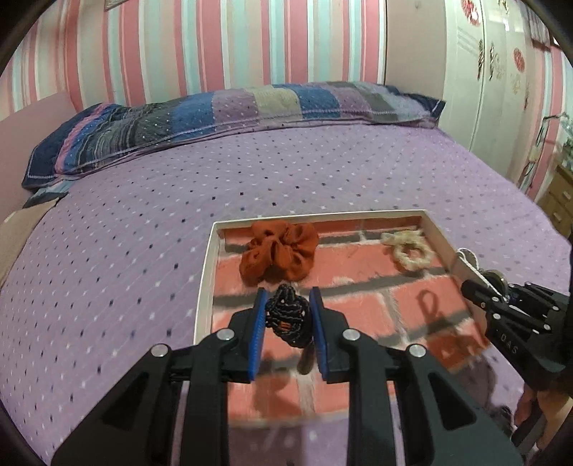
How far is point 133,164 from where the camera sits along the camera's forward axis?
2.002 feet

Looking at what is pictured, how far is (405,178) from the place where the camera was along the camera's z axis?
1.504 feet

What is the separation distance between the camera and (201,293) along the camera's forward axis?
20.8 centimetres

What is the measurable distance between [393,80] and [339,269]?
1554mm

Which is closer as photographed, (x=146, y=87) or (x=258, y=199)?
(x=258, y=199)

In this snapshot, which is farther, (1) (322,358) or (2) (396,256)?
(2) (396,256)

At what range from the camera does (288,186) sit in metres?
0.421

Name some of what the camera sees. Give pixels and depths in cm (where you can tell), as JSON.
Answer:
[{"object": "rust-orange scrunchie", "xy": [279, 255], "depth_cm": 23.9}, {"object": "purple bedspread", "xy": [125, 222], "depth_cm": 35.9}, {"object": "bunched black beaded necklace", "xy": [287, 317]}, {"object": "shallow white-rimmed tray", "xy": [205, 272], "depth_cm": 23.1}, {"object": "cream scrunchie", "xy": [407, 249], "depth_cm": 28.2}]

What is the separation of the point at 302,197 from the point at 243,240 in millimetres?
145

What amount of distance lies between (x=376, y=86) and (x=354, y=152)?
95.2 cm

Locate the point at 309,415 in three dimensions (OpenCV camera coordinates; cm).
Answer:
(2.0, 15.9, 14.7)

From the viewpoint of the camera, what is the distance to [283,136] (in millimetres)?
672

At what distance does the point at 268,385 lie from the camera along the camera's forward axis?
0.169 metres

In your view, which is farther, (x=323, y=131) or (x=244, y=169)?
(x=323, y=131)

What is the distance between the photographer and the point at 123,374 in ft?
0.515

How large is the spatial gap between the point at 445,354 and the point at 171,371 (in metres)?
0.262

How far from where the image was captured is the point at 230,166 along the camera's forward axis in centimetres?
51.1

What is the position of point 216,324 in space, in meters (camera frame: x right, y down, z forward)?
(-0.076, 0.096, 0.214)
